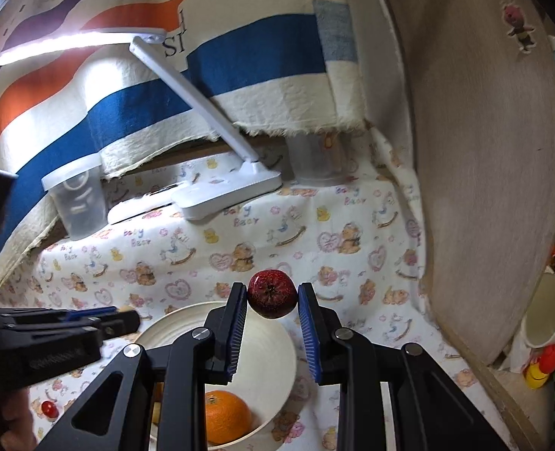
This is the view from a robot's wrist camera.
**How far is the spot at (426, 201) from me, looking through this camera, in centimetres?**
24.4 cm

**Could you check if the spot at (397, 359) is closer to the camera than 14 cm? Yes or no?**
Yes

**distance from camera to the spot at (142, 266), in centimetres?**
25.3 cm

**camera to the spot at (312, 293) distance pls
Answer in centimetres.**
11.0 cm

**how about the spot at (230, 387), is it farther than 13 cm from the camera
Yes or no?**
Yes

